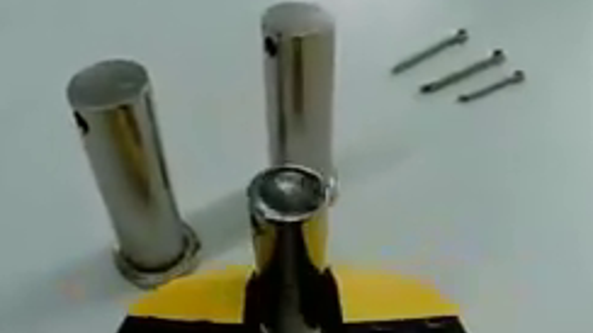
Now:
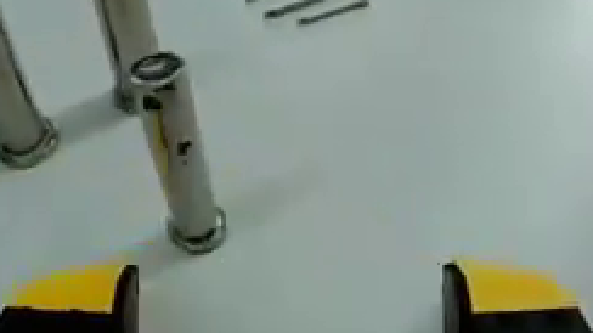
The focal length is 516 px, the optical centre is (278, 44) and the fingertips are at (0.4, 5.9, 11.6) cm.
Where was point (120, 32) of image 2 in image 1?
[291, 121]
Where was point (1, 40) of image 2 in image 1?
[152, 146]
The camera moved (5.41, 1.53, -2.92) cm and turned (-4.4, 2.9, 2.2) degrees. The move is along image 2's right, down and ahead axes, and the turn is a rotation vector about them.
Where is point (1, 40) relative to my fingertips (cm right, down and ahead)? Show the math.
Match in image 1: (152, 146)
Lens distortion: too large to triangulate
Depth by eye ≈ 15.1 cm
Right of the camera ≈ -9.0 cm
Down from the camera ≈ -0.1 cm
Offset = (right, down, depth) − fingertips = (-9.0, -0.1, 15.1) − (0.4, 5.9, 11.6) = (-9.4, -6.0, 3.5) cm
Between the fingers? no
